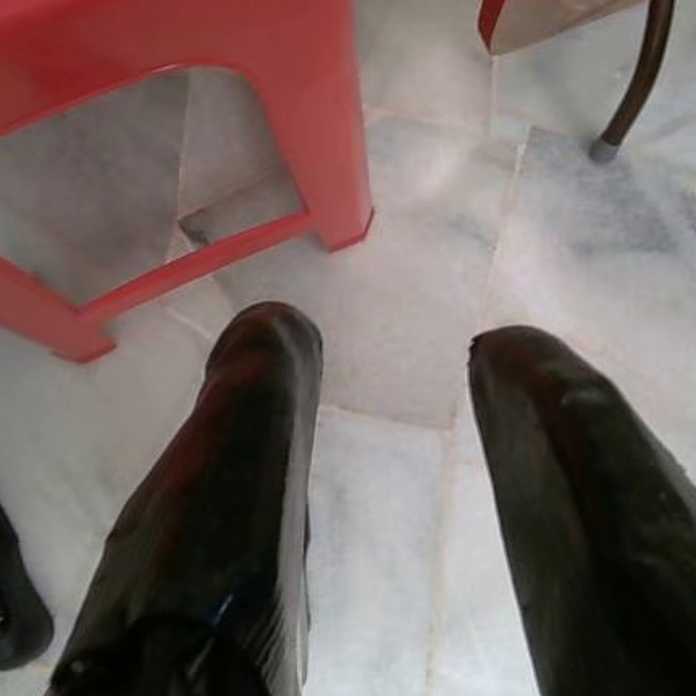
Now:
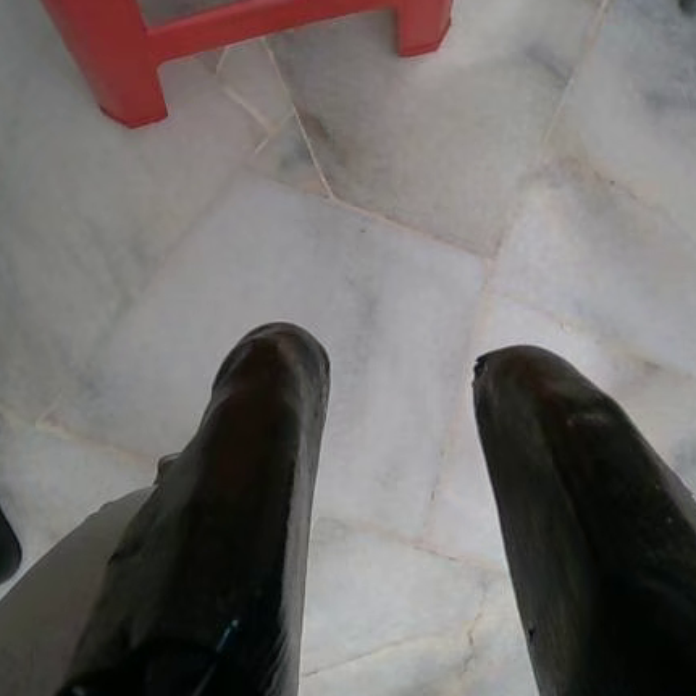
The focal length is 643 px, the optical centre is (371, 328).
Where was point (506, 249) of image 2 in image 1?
[461, 418]
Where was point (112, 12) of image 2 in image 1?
[41, 308]
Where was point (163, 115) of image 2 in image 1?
[112, 347]
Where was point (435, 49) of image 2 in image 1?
[363, 238]
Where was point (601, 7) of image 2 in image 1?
[515, 171]
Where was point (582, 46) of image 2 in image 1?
[503, 210]
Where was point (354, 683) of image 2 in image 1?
out of view
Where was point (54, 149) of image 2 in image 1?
[12, 395]
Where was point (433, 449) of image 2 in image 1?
[421, 628]
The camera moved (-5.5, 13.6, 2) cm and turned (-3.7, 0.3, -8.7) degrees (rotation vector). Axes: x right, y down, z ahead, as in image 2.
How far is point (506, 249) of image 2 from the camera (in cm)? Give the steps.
Match in image 1: (461, 418)
Lens distortion: small
With the camera's turn undone = (461, 418) rotated by (3.7, -0.3, 8.7) degrees = (446, 388)
Disparity in y = 388 - 249 = 139 px
Pixels from centre = 388 - 328 = 60 px
Depth = (focal length * move down - pixels from centre * move ahead) / disparity = (643 * 13.6 - 60 * 2) / 139 = (8744.8 - 120) / 139 = 8624.8 / 139 = 62.0 cm
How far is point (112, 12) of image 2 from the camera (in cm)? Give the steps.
Match in image 1: (41, 308)
Lens distortion: small
With the camera's turn undone = (41, 308) rotated by (3.7, -0.3, 8.7) degrees = (45, 216)
Disparity in y = 216 - 12 = 204 px
Pixels from centre = 216 - 328 = -112 px
Depth = (focal length * move down - pixels from centre * move ahead) / disparity = (643 * 13.6 - (-112) * 2) / 204 = (8744.8 - (-224)) / 204 = 8968.8 / 204 = 44.0 cm
